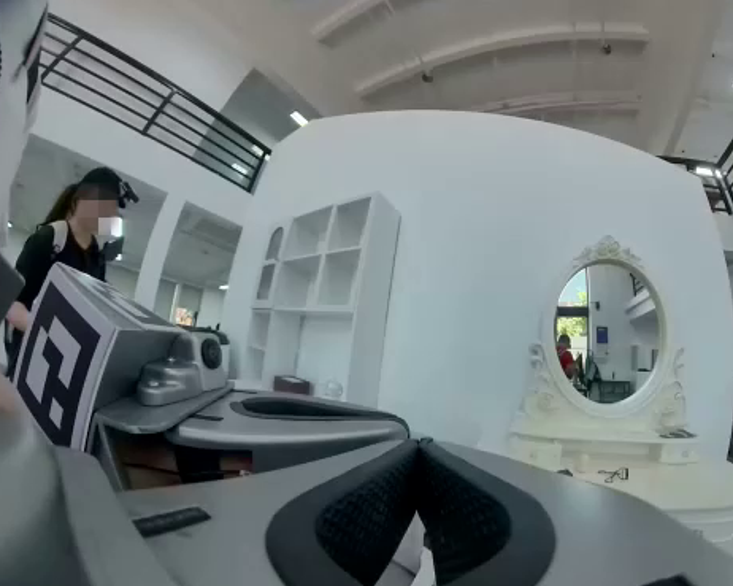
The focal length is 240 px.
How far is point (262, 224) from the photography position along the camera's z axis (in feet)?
8.380

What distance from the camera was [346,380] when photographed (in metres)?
1.016

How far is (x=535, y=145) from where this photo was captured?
101.5 cm

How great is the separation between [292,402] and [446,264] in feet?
3.680

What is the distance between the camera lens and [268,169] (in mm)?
3058

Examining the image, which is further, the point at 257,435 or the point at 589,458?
the point at 589,458

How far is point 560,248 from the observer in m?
0.821

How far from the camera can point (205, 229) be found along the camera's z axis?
10.104 feet

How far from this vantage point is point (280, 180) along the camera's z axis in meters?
2.682

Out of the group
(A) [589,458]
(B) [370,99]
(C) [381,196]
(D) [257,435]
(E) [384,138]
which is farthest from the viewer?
(B) [370,99]

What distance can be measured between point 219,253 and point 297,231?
8.234 feet

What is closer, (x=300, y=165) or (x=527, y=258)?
(x=527, y=258)

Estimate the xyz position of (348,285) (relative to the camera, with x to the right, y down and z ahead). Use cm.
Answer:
(-9.5, -4.1, 125.2)

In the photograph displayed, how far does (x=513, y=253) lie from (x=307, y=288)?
124.1cm

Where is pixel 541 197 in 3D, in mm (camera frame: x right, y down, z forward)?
(819, -488, 930)

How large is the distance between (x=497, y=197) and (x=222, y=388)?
1319mm

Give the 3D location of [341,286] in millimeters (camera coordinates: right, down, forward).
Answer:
(-128, -33, 1267)

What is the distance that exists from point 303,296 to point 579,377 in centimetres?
155.5

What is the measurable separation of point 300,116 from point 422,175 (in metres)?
3.548

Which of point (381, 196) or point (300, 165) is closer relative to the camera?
point (381, 196)

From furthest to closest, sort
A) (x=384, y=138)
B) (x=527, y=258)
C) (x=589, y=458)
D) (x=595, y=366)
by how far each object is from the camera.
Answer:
(x=384, y=138), (x=527, y=258), (x=595, y=366), (x=589, y=458)

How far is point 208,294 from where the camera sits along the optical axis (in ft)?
11.507

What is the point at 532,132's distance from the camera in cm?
104.5
